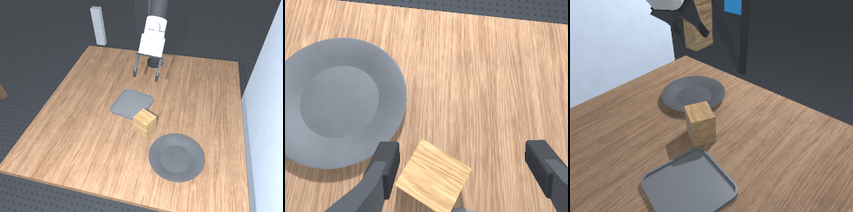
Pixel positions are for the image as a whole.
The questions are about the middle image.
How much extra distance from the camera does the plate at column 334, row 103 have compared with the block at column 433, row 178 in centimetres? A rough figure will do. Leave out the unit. 10
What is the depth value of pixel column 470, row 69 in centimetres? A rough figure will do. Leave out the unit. 47
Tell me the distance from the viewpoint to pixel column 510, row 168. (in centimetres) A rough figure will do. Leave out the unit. 43
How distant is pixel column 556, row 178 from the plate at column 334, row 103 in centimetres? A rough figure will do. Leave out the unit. 38
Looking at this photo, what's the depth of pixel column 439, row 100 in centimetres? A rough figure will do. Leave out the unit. 45
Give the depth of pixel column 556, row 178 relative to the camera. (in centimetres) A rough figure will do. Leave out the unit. 11
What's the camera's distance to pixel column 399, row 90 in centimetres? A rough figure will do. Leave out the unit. 43
